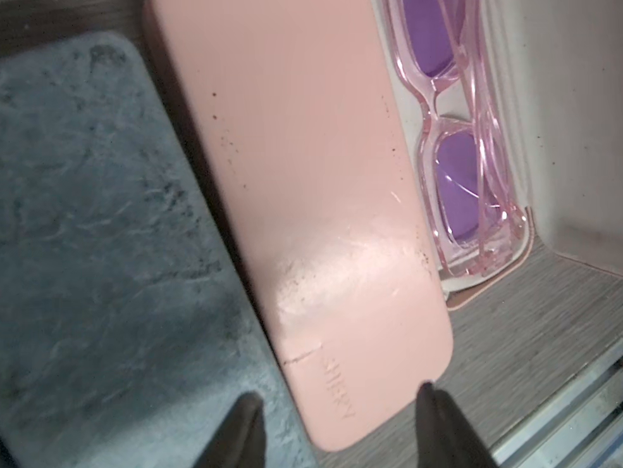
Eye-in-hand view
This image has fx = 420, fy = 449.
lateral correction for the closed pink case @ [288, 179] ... left
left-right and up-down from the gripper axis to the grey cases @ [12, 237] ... left by 7.4 cm, then up by 3.3 cm
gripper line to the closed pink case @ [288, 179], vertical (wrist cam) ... up by 2.9 cm
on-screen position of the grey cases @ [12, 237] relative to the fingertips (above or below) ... above
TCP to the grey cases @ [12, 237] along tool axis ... 1.9 cm
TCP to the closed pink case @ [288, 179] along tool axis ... 5.3 cm
